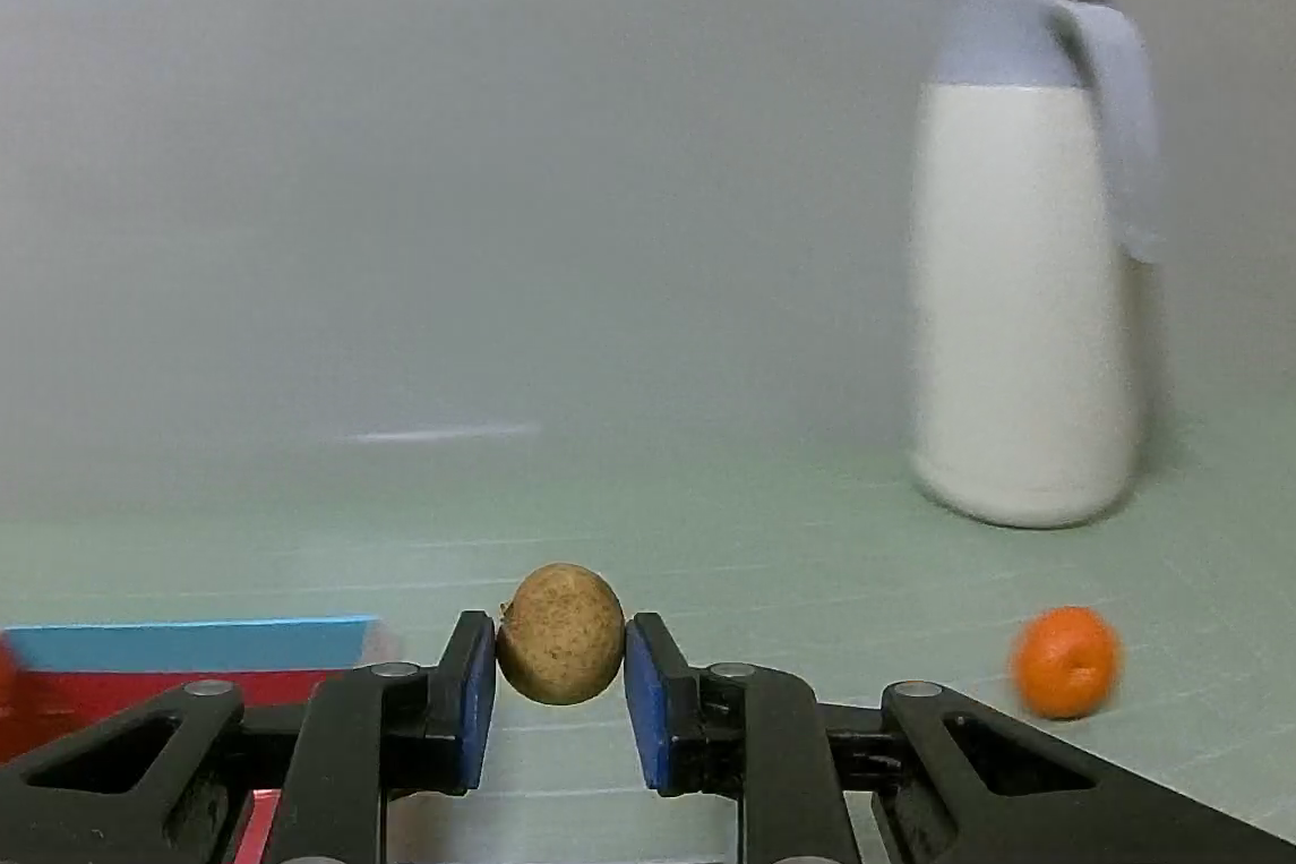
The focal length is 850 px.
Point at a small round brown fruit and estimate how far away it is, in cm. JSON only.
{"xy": [563, 634], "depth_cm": 14.0}
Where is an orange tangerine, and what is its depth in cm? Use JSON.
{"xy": [1066, 659], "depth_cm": 23.2}
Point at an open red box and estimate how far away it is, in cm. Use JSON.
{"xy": [110, 674], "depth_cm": 27.2}
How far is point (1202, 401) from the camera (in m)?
0.442
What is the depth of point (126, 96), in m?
0.449
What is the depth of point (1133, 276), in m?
0.307
